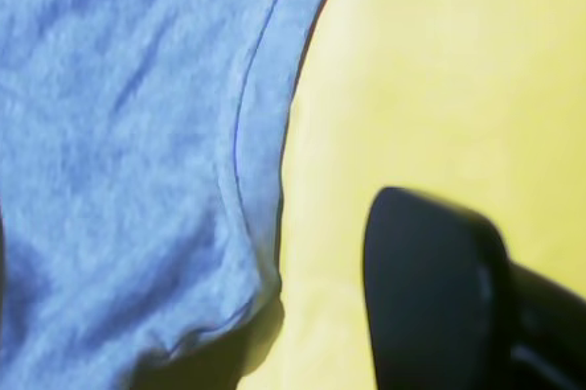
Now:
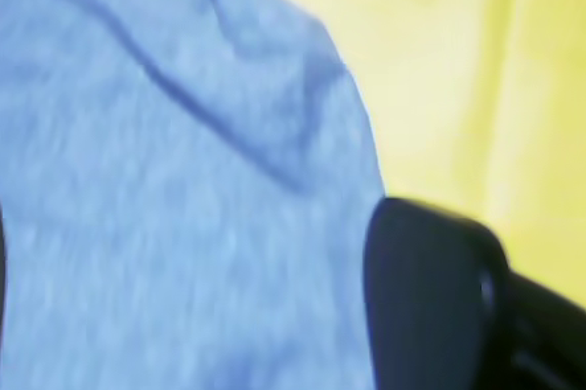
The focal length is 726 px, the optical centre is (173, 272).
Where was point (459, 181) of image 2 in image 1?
out of view
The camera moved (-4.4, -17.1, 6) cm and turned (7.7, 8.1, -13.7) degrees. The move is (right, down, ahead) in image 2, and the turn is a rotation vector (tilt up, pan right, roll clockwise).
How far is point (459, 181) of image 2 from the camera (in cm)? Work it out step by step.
Match in image 1: out of view, so can't triangulate
Depth ≈ 30.4 cm
